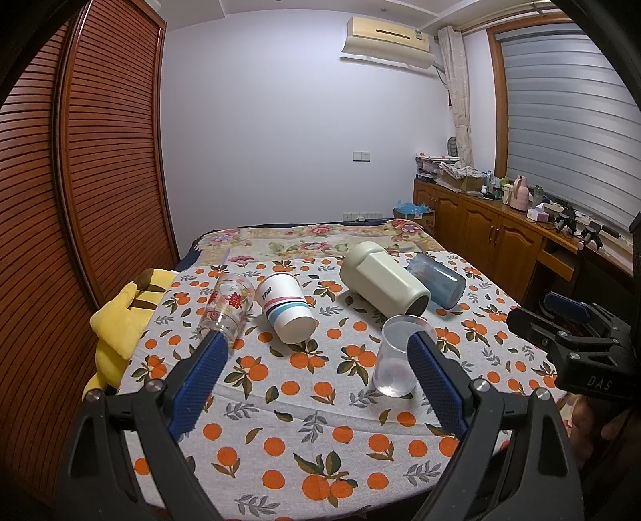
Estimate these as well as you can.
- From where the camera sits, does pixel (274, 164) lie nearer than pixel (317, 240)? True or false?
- False
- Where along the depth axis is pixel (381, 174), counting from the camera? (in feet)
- 7.3 feet
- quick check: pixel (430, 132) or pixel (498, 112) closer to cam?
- Pixel (498, 112)
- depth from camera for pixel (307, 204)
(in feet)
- 7.4 feet
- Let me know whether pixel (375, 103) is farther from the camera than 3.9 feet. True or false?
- True
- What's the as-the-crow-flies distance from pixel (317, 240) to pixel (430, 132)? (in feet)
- 6.1 feet
